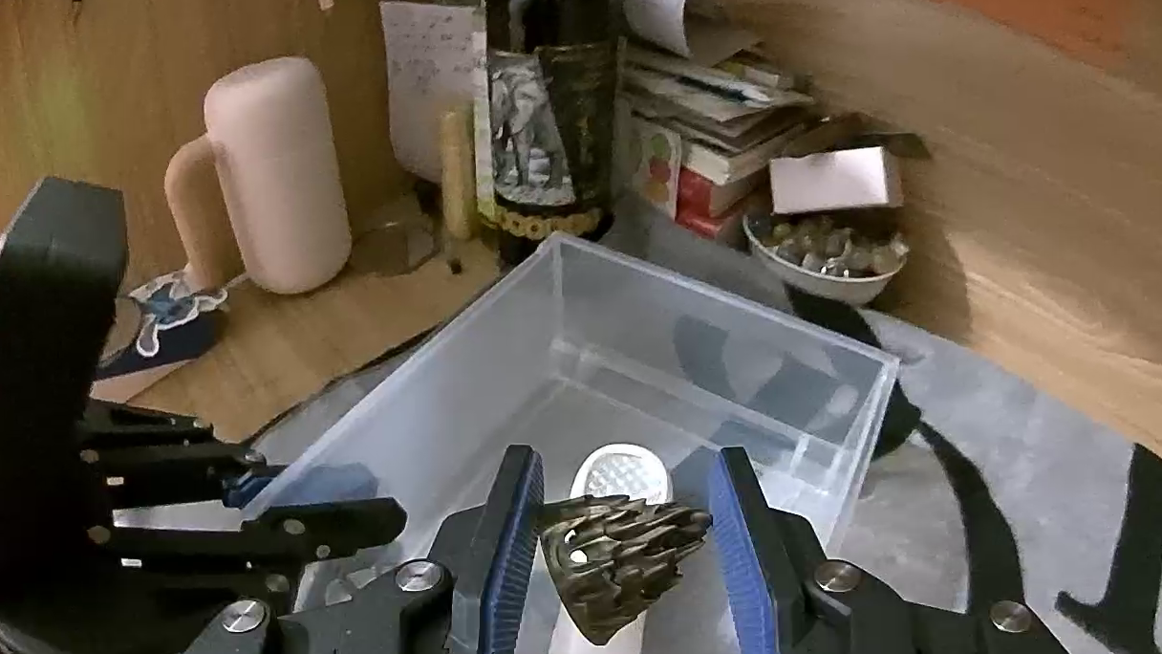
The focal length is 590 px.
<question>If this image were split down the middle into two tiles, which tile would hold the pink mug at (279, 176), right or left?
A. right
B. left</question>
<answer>B.</answer>
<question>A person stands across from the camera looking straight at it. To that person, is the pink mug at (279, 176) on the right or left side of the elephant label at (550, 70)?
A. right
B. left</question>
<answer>A.</answer>
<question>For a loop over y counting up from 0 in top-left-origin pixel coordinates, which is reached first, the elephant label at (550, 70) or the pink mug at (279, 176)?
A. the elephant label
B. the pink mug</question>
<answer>A.</answer>
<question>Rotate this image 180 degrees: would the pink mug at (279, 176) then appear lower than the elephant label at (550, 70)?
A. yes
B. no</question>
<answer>B.</answer>
